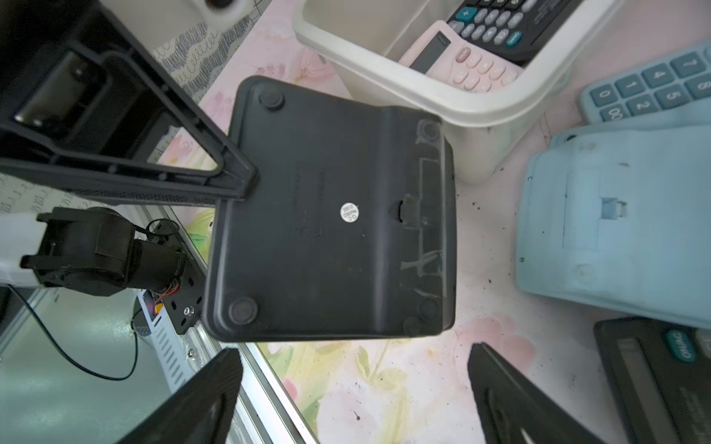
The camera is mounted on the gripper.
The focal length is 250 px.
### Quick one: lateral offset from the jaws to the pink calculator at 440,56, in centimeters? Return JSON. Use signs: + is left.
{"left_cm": -9.7}

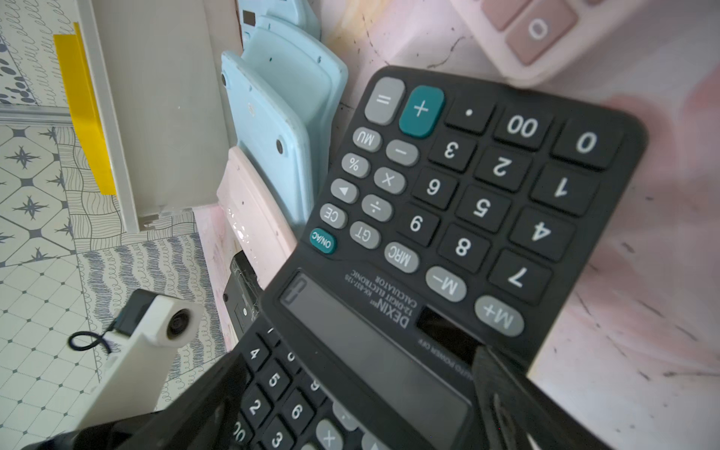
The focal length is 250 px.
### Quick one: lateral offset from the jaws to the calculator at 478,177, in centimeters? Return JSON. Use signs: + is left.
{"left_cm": -5.1}

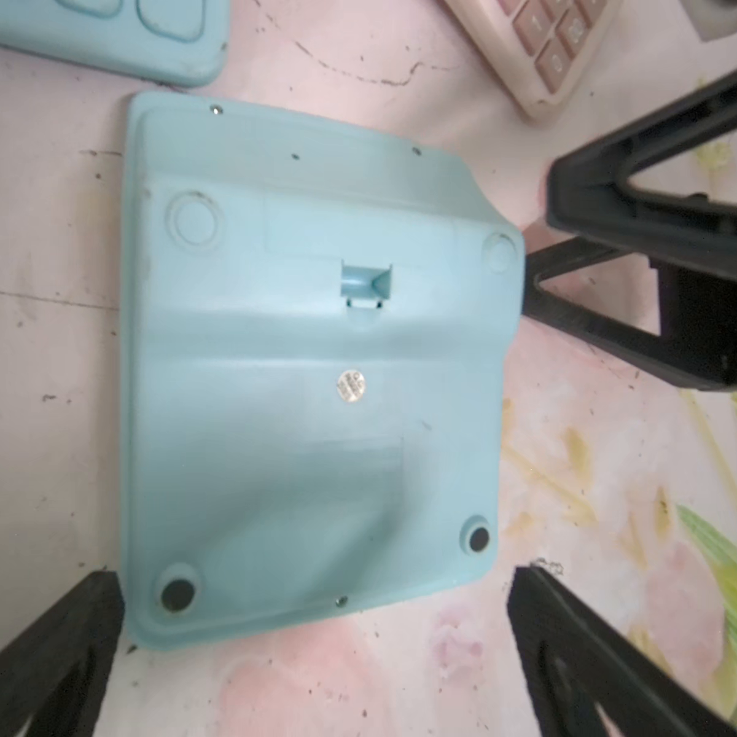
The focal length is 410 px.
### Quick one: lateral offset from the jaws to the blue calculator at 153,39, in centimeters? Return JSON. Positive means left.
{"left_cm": 4.5}

